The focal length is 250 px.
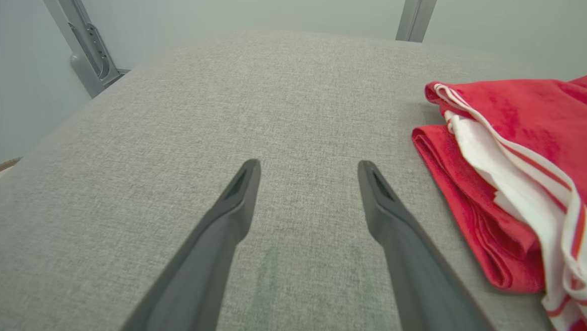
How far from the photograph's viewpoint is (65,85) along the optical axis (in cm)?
57.6

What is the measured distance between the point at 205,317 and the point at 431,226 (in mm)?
138

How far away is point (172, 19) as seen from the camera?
0.73 metres

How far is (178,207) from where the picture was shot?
0.16m

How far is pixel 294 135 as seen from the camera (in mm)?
202

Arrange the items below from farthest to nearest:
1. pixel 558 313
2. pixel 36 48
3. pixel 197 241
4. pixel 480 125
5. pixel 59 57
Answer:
pixel 59 57
pixel 36 48
pixel 480 125
pixel 558 313
pixel 197 241

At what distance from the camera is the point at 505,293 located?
0.13 meters

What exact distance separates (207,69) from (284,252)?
0.24 metres

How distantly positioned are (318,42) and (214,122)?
20.9 centimetres

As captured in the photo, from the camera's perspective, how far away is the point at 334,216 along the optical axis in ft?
0.51

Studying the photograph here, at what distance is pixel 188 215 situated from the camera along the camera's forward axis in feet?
0.52

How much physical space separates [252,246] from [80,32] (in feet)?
3.49

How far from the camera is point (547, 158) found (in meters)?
0.13

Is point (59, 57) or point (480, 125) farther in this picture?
point (59, 57)

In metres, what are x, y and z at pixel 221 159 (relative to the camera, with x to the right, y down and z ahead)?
(-0.055, -0.004, 0.188)

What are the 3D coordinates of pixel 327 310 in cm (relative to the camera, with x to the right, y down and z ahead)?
(1.8, 7.4, 12.6)

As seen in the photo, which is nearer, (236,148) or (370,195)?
(370,195)
